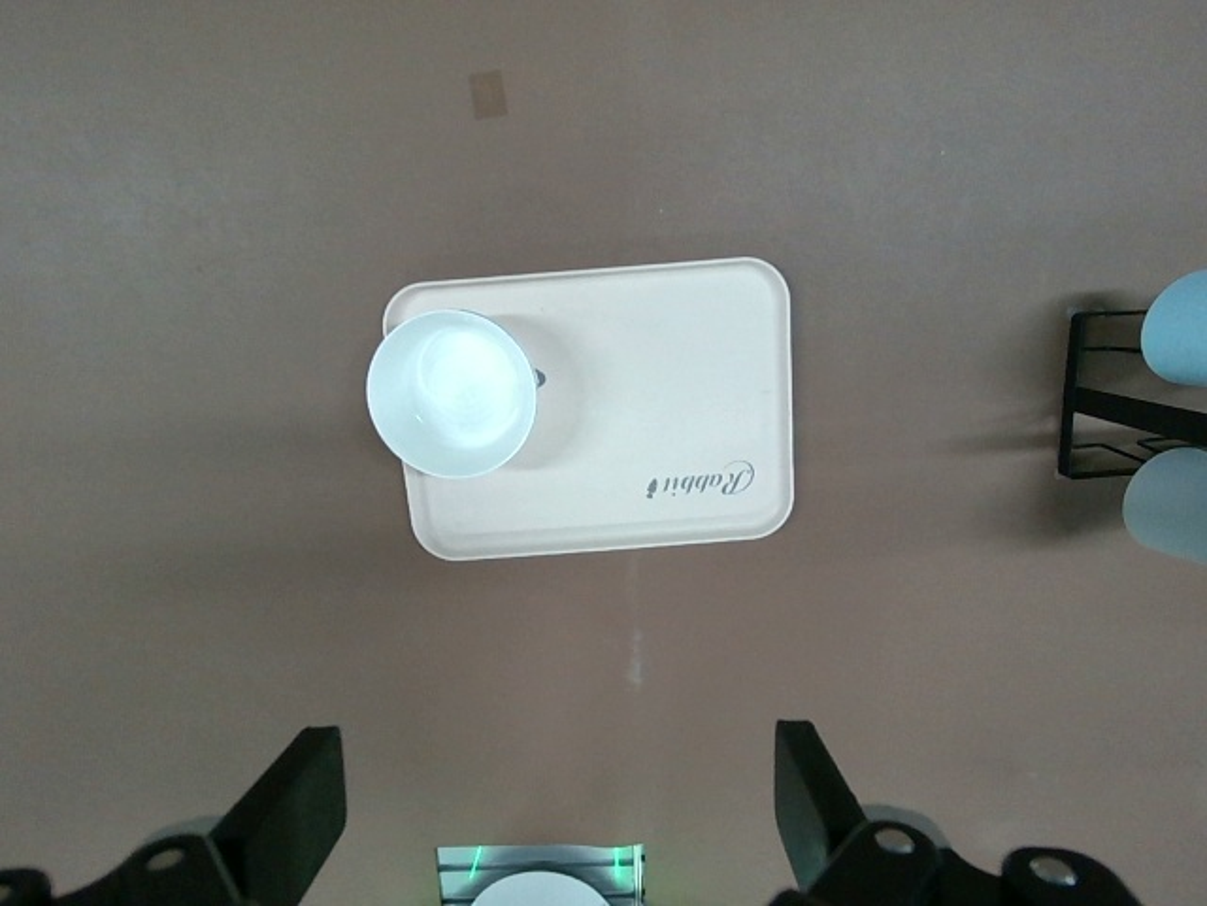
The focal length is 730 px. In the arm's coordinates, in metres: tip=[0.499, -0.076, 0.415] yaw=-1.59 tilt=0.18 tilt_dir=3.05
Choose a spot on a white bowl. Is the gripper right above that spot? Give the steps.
White bowl: pixel (449, 391)
Going straight down, the gripper lands at: (601, 400)
Error right in the picture ≈ -0.115 m
Error up in the picture ≈ 0.012 m
Picture right, in the arm's axes = (cos(yaw), sin(yaw)) = (cos(-1.59), sin(-1.59)) = (-0.019, -1.000)
Picture up, in the arm's axes = (-sin(yaw), cos(yaw)) = (1.000, -0.019)
Move = error right · picture right + error up · picture up = -0.115 · (-0.019, -1.000) + 0.012 · (1.000, -0.019) = (0.014, 0.115) m
Goal = tip + move = (0.499, -0.076) + (0.014, 0.115) = (0.513, 0.039) m
Distance to move = √(0.014² + 0.115²) = 0.116 m
Lined up (within 0.02 m)? 0.116 ≥ 0.02, so no
